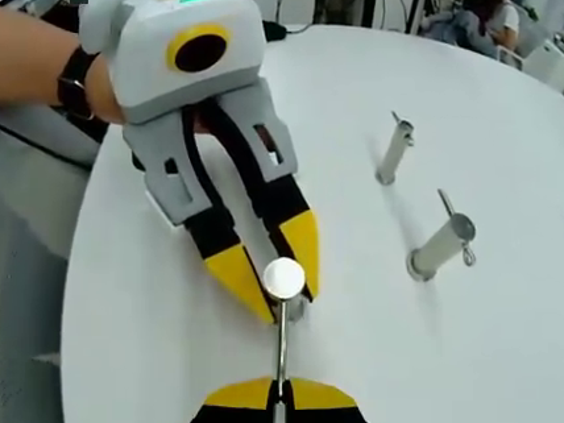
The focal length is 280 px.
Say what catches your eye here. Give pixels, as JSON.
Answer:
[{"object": "cotter pin", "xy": [280, 344]}]

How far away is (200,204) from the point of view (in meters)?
0.134

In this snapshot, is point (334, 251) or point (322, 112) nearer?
point (334, 251)

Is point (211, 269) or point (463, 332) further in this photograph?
point (463, 332)

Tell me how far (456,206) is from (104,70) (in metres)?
0.296

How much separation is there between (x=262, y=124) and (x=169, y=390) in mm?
178

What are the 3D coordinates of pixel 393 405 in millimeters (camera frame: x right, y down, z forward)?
(76, 124, 140)

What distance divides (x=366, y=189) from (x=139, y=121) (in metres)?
0.183

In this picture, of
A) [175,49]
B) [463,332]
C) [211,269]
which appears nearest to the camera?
[175,49]

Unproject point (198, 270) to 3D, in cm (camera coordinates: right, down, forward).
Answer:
(-6.1, 4.2, 19.4)

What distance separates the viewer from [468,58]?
44.4cm

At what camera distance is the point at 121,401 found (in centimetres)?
13.9

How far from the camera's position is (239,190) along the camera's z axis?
0.765 feet

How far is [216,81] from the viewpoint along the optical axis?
5.12 inches

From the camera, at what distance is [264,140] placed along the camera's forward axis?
0.155m

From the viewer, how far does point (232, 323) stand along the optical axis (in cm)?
17.3

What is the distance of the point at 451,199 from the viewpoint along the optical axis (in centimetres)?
23.0

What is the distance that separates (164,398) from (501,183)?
38.2cm
